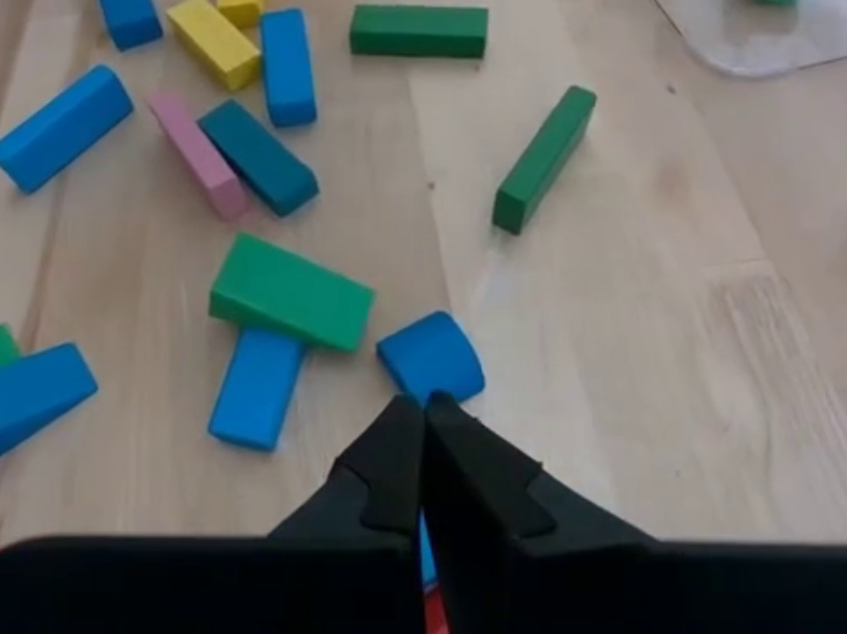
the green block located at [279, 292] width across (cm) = 3.1
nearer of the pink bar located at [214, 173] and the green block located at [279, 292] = green block
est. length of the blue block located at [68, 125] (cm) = 7.3
